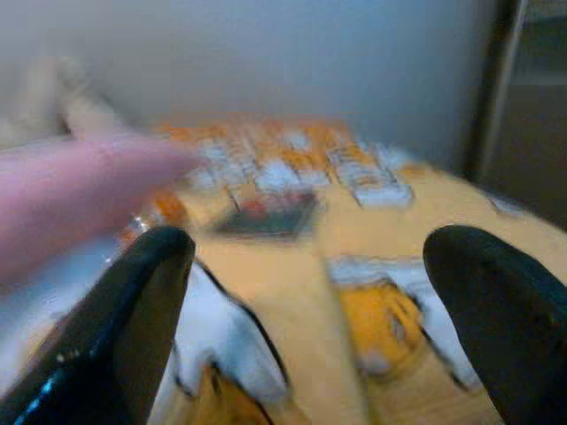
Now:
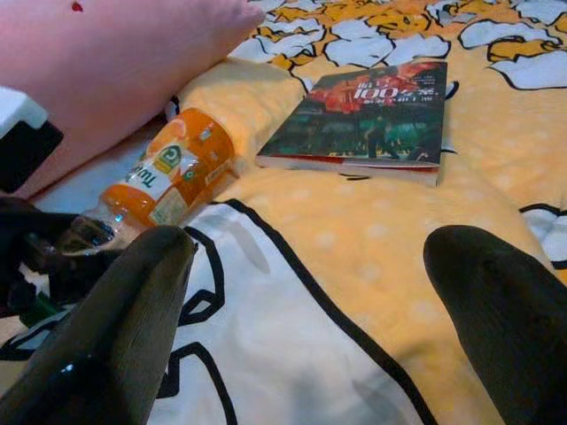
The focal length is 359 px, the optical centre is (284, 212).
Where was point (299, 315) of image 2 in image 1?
[210, 303]
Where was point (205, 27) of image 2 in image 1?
[170, 164]
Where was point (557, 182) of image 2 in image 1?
[365, 249]
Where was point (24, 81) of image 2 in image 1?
[65, 192]
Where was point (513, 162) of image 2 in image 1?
[346, 240]
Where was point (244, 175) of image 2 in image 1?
hidden
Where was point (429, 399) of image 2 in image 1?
[266, 331]
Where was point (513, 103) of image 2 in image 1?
[356, 209]
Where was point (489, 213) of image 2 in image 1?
[311, 257]
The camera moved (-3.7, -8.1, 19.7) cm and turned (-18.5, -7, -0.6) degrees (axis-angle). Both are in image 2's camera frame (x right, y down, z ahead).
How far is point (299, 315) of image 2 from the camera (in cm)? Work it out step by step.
In image 1: (210, 303)
Lens distortion: small
Corrected for the turn = (210, 303) rotated by (18.5, 7, 0.6) degrees = (256, 184)
Shift in y = 184 − 315 = -131 px
Pixels from centre = 184 − 212 = -28 px
Depth = (focal length × move down − pixels from centre × move ahead) / shift = (359 × (-8.1) − (-28) × 19.7) / (-131) = (-2907.9 − (-551.6)) / (-131) = -2356.3 / (-131) = 18.0 cm
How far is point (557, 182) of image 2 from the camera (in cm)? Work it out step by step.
In image 1: (365, 249)
Lens distortion: small
Corrected for the turn = (365, 249) rotated by (18.5, 7, 0.6) degrees = (415, 132)
Shift in x = 415 − 557 = -142 px
Pixels from centre = 415 − 284 = 131 px
Depth = (focal length × move right − pixels from centre × move ahead) / shift = (359 × (-3.7) − 131 × 19.7) / (-142) = (-1328.3 − 2580.7) / (-142) = -3909 / (-142) = 27.5 cm
